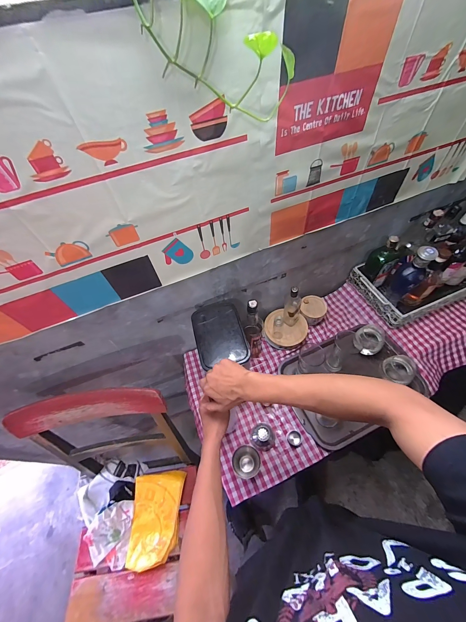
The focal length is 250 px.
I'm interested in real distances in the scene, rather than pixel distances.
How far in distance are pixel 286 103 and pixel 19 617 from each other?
6.585 ft

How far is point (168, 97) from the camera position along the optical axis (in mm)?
365

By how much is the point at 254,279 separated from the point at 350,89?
1.518 feet

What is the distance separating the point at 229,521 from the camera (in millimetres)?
1109

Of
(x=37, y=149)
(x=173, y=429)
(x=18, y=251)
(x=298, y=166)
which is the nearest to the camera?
(x=37, y=149)

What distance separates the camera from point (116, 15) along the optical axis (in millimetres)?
286

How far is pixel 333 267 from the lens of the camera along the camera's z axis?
0.90 m

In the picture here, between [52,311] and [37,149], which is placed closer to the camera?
[37,149]

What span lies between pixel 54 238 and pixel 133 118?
247 mm

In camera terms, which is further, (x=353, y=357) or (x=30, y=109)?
(x=353, y=357)

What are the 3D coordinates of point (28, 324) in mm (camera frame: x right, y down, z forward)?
(-464, 31, 557)

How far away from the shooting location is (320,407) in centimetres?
37.8

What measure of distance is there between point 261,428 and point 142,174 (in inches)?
27.66

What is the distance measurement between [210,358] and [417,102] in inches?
29.24

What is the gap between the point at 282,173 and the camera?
1.744 feet

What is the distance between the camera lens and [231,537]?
1.07 metres

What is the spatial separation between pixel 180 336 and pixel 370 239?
732mm

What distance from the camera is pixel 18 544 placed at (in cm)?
114.1

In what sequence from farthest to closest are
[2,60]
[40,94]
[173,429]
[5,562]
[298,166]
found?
[5,562] → [173,429] → [298,166] → [40,94] → [2,60]

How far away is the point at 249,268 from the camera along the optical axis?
714 millimetres

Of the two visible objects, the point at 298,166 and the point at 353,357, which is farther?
the point at 353,357

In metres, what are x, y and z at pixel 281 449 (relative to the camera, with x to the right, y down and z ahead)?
(0.142, 0.406, 0.721)

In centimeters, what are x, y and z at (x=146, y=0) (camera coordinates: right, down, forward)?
(-10.0, -35.8, 28.4)
